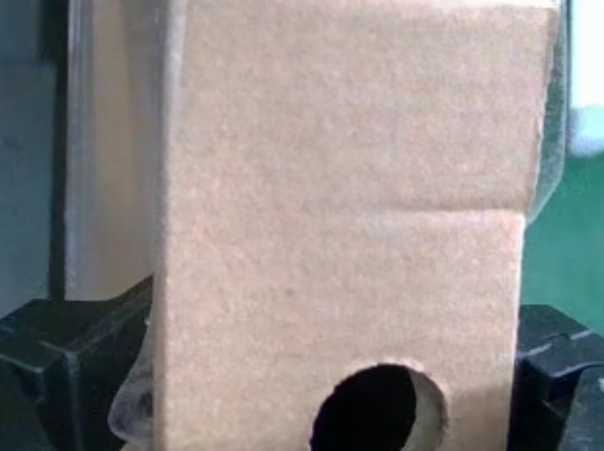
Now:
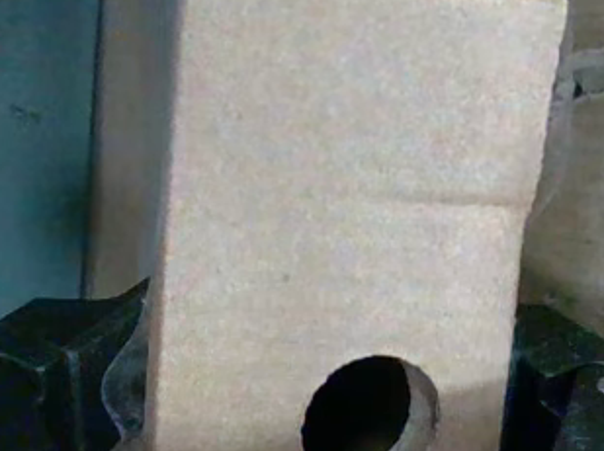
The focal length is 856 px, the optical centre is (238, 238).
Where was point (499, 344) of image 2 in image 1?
moved
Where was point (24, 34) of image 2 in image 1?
[9, 97]
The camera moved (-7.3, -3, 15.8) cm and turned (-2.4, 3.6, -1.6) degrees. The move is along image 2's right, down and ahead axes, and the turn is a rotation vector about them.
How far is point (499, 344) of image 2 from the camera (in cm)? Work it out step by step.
Same point in image 1: it moved, so can't triangulate
Estimated depth ≈ 11.9 cm
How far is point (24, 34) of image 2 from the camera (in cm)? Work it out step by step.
Same point in image 1: (9, 97)
Lens distortion: small
With the camera's turn undone = (9, 97) rotated by (2.4, -3.6, 1.6) degrees = (-47, 50)
Disparity in x = -47 − 24 = -71 px
Pixels from centre = -47 − 238 = -285 px
Depth = (focal length × move right − pixels from centre × move ahead) / disparity = (856 × (-7.3) − (-285) × 15.8) / (-71) = (-6248.8 − (-4503)) / (-71) = -1745.8 / (-71) = 24.6 cm
